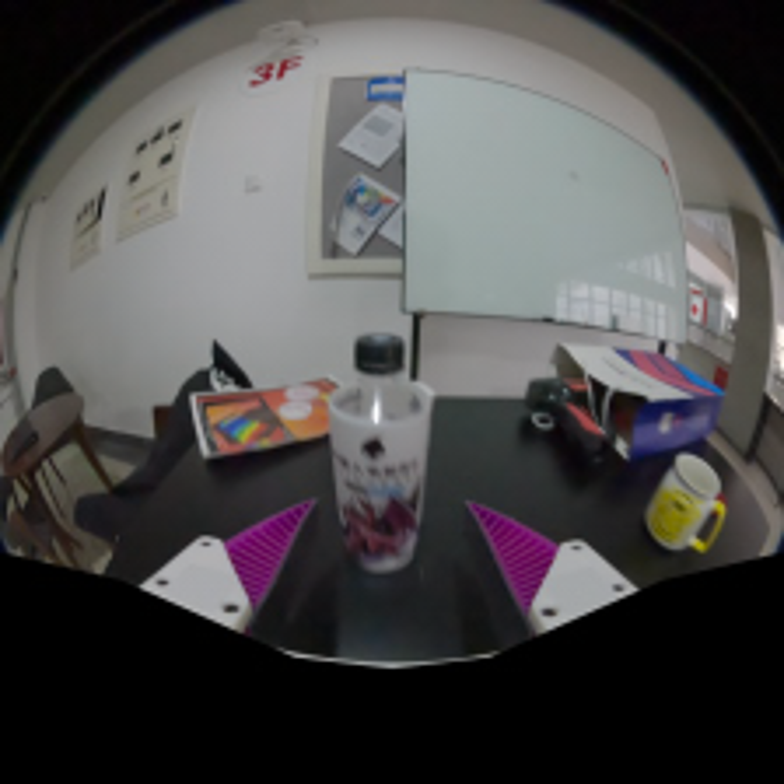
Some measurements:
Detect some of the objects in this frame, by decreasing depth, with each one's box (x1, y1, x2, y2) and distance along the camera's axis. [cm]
- orange book: [192, 378, 336, 458], 44.4 cm
- black and red handheld tool: [525, 378, 609, 458], 43.8 cm
- clear plastic bottle: [329, 332, 430, 574], 17.1 cm

